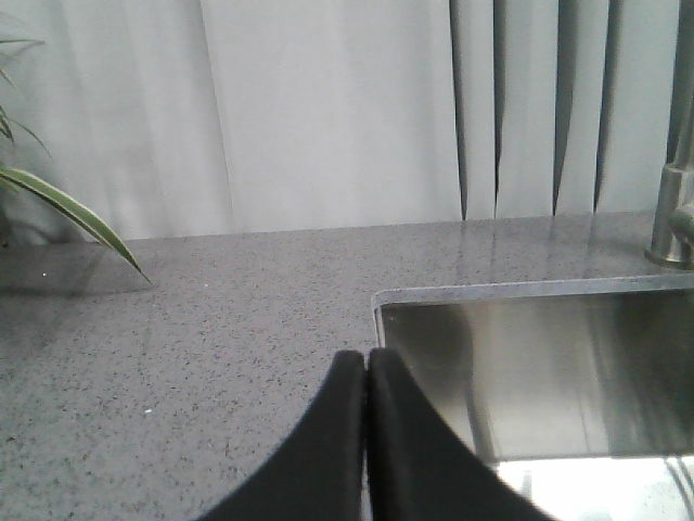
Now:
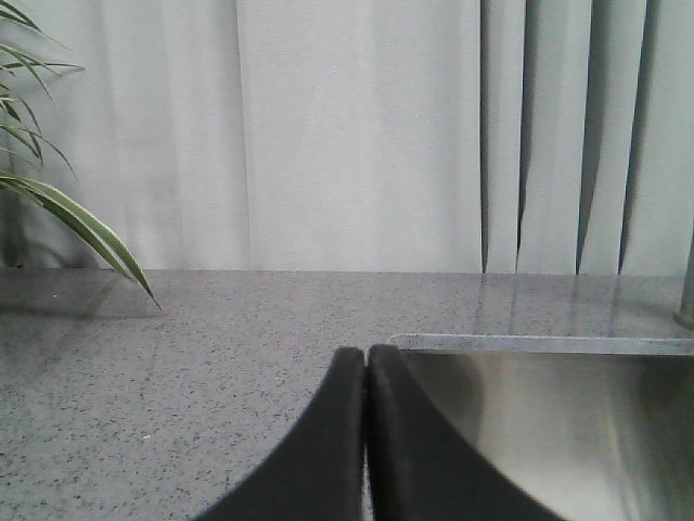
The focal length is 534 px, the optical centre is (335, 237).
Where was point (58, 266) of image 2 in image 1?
[43, 242]
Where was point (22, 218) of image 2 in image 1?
[2, 200]
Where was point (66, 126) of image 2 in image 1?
[34, 102]
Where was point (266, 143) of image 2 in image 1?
[239, 106]
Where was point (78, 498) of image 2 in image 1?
[89, 474]
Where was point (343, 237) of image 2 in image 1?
[324, 195]
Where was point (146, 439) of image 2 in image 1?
[148, 413]
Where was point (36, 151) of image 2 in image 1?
[6, 132]
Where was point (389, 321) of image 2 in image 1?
[373, 278]
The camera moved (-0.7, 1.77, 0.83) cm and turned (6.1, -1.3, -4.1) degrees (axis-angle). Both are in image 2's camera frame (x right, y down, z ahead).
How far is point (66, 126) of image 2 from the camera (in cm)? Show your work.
Match in image 1: (34, 102)
Lens distortion: small
Corrected for the turn = (34, 102) rotated by (-6.1, 1.3, 4.1) degrees = (64, 142)
Disparity in y = 142 − 126 = 16 px
Pixels from centre = 142 − 237 = -95 px
Depth = (focal length × move down − pixels from centre × move ahead) ÷ disparity = (534 × 1.77 − (-95) × 0.83) ÷ 16 = (945.18 − (-78.85)) ÷ 16 = 1024.03 ÷ 16 = 64.0 cm
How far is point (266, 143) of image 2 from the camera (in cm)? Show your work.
Match in image 1: (239, 106)
Lens distortion: small
Corrected for the turn = (239, 106) rotated by (-6.1, 1.3, 4.1) degrees = (261, 159)
Disparity in y = 159 − 143 = 16 px
Pixels from centre = 159 − 237 = -78 px
Depth = (focal length × move down − pixels from centre × move ahead) ÷ disparity = (534 × 1.77 − (-78) × 0.83) ÷ 16 = (945.18 − (-64.74)) ÷ 16 = 1009.92 ÷ 16 = 63.1 cm
